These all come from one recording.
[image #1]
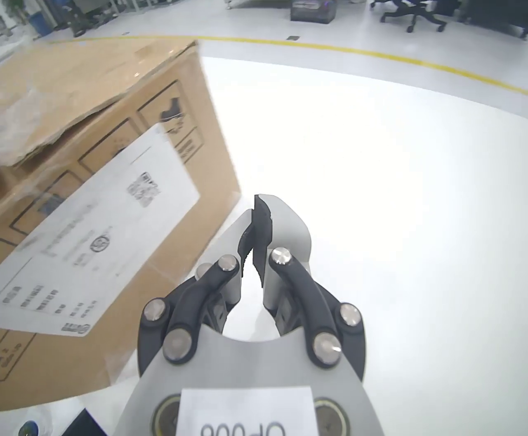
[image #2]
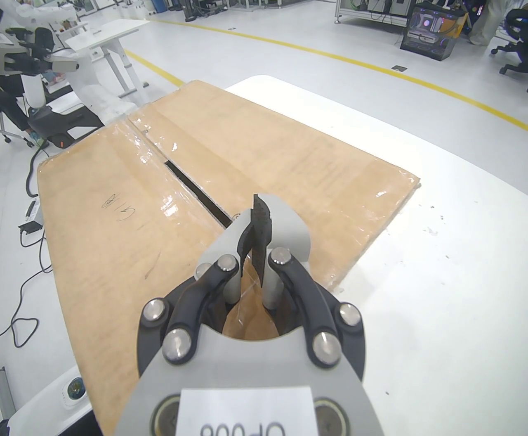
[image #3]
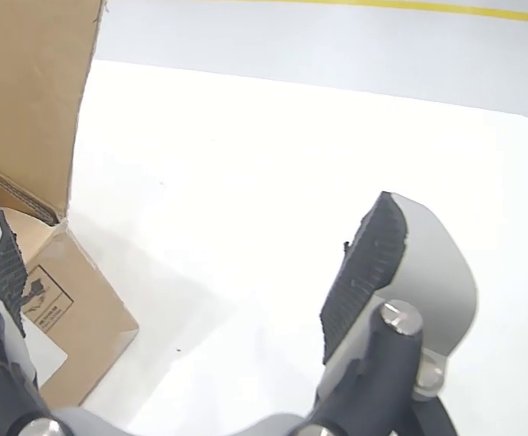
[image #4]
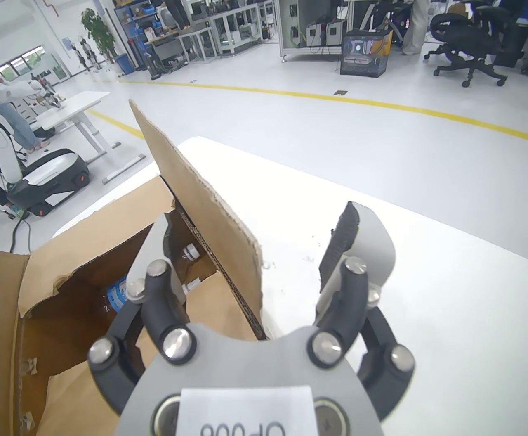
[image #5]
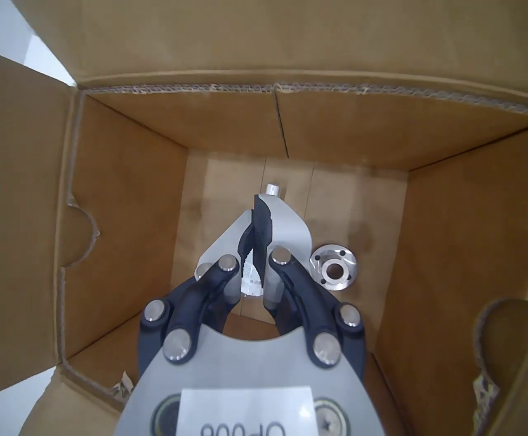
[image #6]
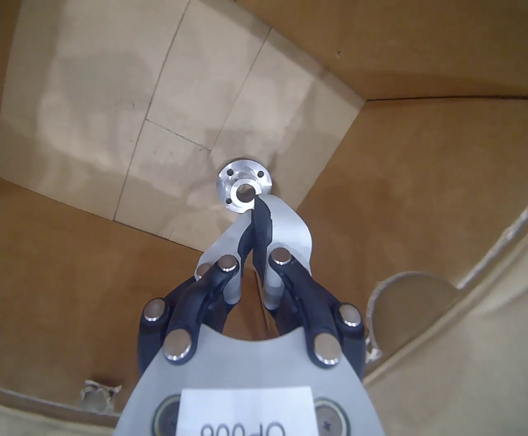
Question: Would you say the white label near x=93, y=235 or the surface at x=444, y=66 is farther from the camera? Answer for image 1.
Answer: The surface at x=444, y=66

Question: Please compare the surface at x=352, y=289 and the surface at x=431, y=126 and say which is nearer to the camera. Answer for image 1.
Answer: The surface at x=352, y=289

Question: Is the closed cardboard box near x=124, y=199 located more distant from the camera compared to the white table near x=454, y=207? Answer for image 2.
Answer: No

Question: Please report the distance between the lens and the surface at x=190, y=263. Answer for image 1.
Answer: 21.4 centimetres

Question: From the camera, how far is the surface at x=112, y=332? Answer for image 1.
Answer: 15.4 centimetres

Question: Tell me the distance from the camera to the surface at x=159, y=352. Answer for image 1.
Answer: 5.6 centimetres

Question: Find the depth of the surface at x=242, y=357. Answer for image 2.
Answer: 5.6 centimetres

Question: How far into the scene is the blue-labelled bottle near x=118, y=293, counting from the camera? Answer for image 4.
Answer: 31.3 centimetres

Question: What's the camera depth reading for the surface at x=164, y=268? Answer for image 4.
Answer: 8.5 centimetres

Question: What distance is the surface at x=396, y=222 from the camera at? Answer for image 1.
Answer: 21.0 centimetres

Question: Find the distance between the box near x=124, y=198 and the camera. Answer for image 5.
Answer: 20.0 centimetres

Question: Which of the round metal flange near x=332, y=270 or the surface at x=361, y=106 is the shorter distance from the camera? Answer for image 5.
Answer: The surface at x=361, y=106

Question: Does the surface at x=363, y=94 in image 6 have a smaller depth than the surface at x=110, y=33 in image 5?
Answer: No

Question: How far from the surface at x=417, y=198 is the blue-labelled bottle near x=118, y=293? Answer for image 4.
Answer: 134.9 centimetres

